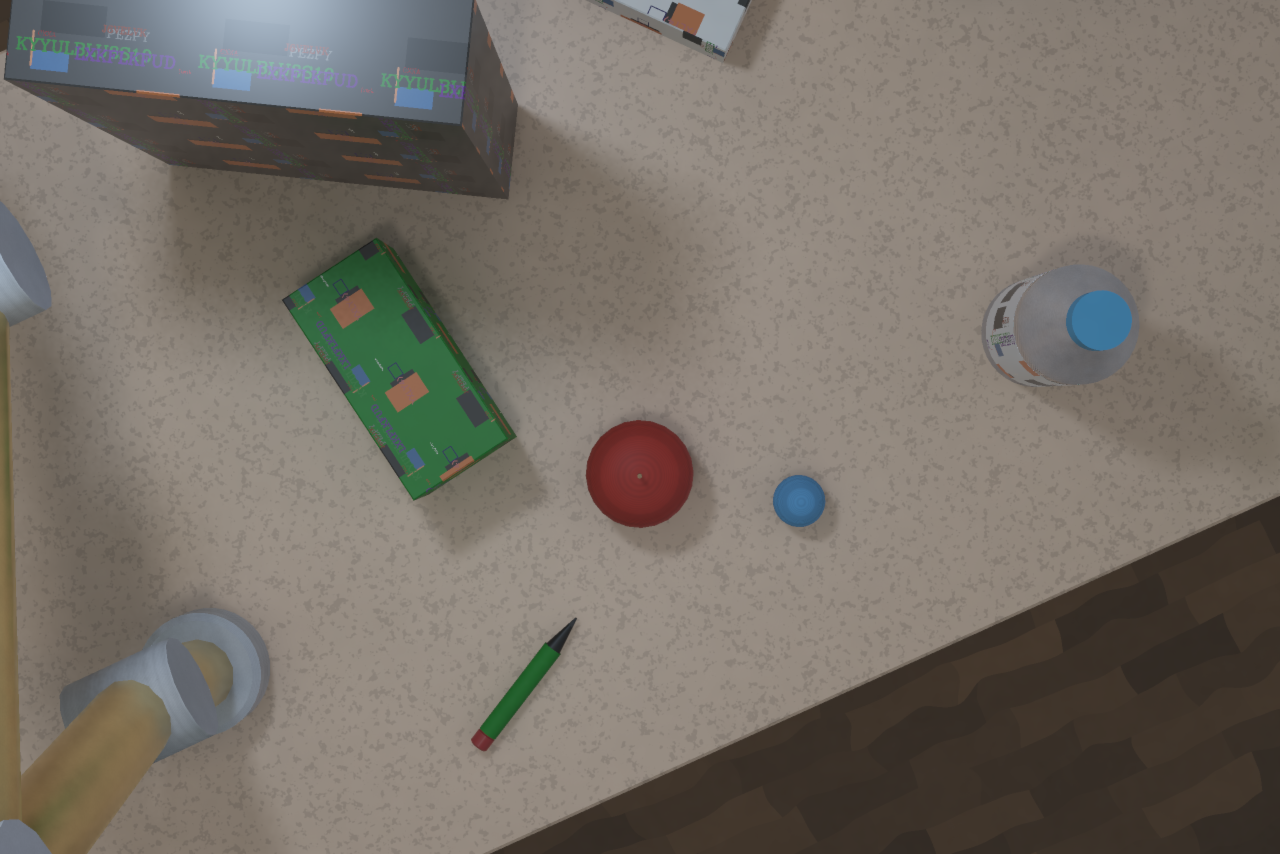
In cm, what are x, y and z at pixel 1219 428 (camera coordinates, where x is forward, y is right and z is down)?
(109.3, 33.8, 0.1)

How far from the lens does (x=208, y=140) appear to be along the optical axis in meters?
0.952

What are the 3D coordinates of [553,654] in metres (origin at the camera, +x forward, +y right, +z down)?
(1.084, -0.050, 0.132)

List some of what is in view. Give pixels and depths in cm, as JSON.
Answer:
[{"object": "bottle", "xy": [1061, 327], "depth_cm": 95.6}, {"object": "box", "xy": [282, 85], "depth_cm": 80.6}]

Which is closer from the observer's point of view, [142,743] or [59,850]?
[59,850]

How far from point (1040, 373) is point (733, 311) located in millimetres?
191

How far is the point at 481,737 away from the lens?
1.084 metres

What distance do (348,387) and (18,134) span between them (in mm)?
262

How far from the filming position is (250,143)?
94.7 cm

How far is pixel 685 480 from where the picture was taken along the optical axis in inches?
41.33

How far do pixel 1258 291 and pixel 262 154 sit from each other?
573 mm

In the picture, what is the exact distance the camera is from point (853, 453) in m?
1.094

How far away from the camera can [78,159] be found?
1092 millimetres

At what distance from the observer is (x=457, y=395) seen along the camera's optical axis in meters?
1.019

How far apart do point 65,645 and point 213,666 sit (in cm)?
12.5

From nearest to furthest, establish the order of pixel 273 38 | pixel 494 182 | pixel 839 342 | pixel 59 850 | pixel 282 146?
pixel 59 850 < pixel 273 38 < pixel 282 146 < pixel 494 182 < pixel 839 342

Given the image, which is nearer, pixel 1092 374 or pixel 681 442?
pixel 1092 374

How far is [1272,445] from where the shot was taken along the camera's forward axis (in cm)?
109.4
